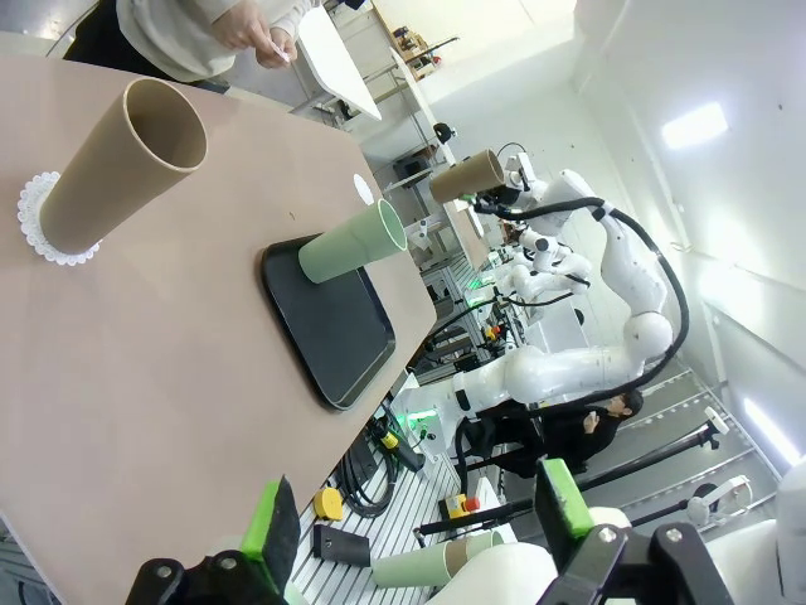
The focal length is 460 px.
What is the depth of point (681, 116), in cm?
280.3
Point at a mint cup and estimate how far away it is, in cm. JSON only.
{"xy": [373, 236], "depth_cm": 64.6}
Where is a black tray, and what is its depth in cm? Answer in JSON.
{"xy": [334, 320], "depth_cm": 73.8}
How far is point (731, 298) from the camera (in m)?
3.208
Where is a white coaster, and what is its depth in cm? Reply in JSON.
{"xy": [34, 194], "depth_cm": 30.2}
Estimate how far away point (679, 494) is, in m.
2.973
